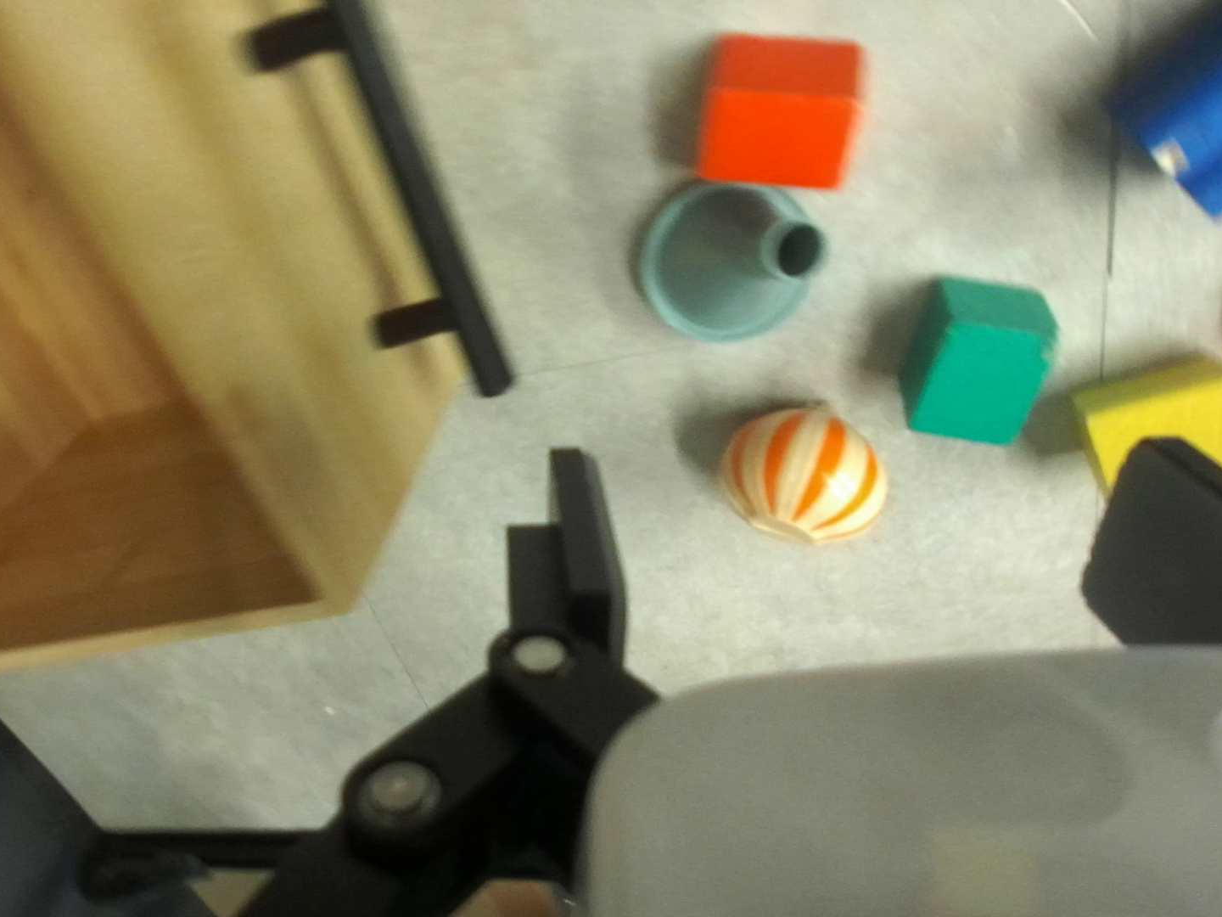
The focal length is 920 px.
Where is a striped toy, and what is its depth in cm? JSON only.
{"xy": [806, 477], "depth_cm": 29.0}
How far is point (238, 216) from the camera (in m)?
0.20
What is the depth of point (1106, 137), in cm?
25.5
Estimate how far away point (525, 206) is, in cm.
30.5
